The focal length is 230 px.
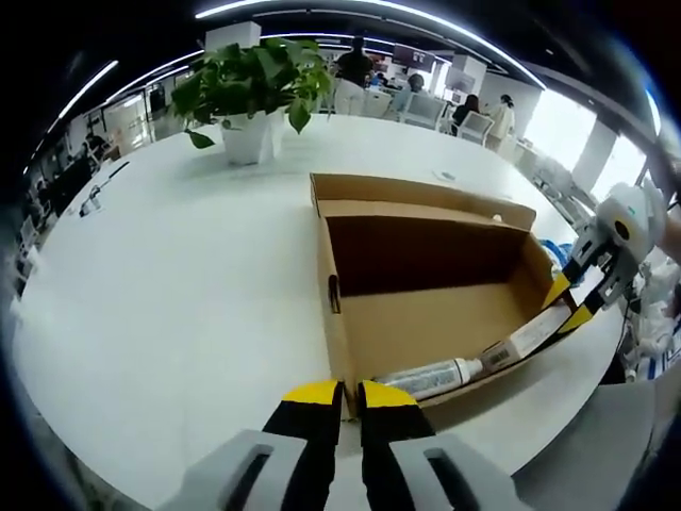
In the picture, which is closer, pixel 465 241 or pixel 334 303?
pixel 334 303

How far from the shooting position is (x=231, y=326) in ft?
0.67

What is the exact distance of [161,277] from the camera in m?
0.22

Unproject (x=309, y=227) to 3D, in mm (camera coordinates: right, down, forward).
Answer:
(-59, -72, 306)

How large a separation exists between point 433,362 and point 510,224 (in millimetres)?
251

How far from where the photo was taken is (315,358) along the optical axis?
0.20m

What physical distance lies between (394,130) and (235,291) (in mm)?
825

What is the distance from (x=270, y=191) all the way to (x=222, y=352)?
28.3 cm

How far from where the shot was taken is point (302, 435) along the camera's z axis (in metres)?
0.06

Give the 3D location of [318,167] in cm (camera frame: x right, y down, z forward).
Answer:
(-6.8, -23.2, 42.7)

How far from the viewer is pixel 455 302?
25.7 centimetres

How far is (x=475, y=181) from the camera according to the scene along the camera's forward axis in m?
0.53

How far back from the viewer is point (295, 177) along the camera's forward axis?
0.39 metres

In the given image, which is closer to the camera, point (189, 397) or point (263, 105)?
point (189, 397)

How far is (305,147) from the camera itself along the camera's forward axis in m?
0.50

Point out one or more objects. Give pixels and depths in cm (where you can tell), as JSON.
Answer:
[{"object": "white table", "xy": [160, 277], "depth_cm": 22.1}, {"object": "potted plant", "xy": [250, 96]}, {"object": "silver tube", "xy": [430, 375], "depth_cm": 17.2}, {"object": "long white printed carton", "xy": [527, 335], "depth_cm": 16.4}, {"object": "open brown cardboard shoe box", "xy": [420, 194], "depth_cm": 34.7}]
